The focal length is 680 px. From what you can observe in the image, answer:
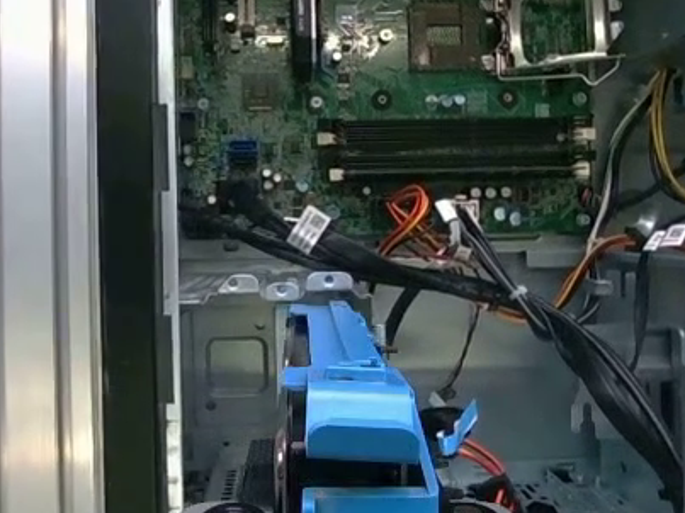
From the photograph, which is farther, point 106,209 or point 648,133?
point 648,133

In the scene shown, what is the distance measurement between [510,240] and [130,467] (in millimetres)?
267

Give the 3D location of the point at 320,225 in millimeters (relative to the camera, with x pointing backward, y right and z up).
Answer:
(-322, -11, 15)

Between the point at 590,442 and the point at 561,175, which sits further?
the point at 590,442

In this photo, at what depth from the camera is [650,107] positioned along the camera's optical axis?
0.402 m

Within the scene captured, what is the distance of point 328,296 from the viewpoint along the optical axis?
0.258 metres

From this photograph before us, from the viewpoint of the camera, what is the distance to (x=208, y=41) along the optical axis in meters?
0.382

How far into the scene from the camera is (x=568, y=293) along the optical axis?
0.395 metres

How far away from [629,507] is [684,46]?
0.245 metres

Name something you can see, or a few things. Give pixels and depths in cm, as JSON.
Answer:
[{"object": "blue carrier", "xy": [350, 417], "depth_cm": 11.2}]

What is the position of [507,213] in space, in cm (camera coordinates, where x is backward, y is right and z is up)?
(-40.4, 9.6, 2.6)

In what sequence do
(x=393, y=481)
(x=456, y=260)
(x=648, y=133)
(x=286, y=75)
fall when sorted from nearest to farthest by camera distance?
(x=393, y=481) < (x=456, y=260) < (x=286, y=75) < (x=648, y=133)

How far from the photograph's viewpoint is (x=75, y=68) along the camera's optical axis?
399 millimetres

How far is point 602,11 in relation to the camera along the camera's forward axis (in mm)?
379

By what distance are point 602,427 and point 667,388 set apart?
0.076 meters

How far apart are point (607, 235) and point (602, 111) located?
7.6 cm

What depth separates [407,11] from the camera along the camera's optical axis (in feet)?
1.297

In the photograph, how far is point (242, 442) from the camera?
0.412m
